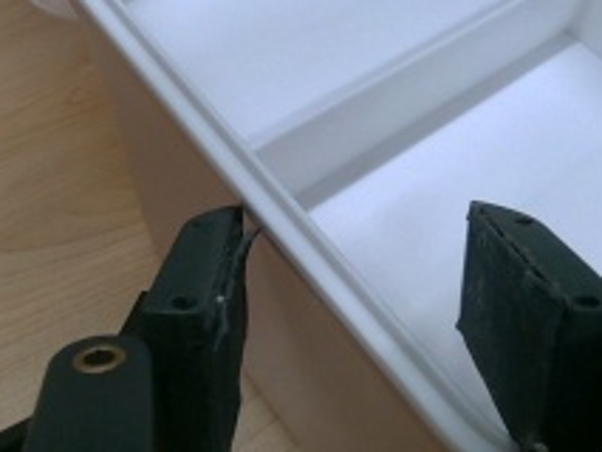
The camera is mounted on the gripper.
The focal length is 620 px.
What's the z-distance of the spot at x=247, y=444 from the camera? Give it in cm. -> about 20.2 centimetres
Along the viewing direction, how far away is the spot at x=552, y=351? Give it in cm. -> about 7.0 centimetres
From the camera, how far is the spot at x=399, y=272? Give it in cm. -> about 13.3 centimetres
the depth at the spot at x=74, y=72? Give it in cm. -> about 27.2 centimetres
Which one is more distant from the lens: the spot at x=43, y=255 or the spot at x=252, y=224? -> the spot at x=43, y=255
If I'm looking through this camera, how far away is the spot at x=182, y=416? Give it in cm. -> about 7.1 centimetres
